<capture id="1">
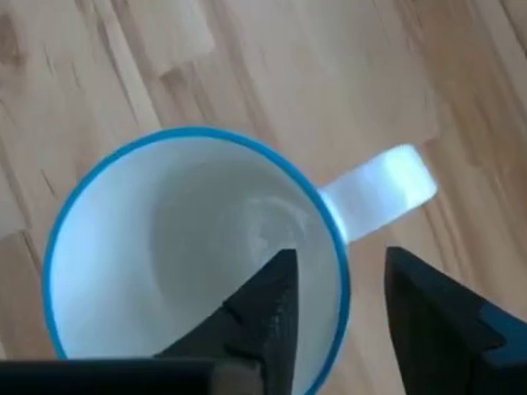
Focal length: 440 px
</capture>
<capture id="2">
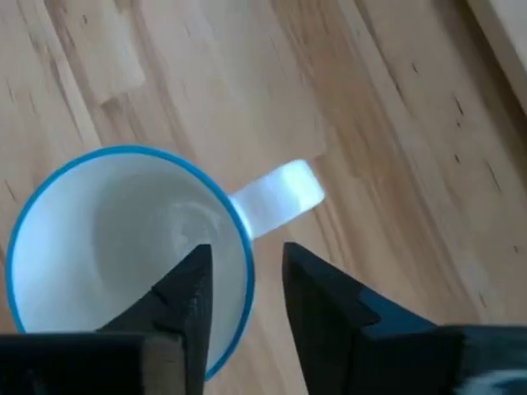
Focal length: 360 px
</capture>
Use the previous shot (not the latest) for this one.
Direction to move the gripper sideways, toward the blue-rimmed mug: left.
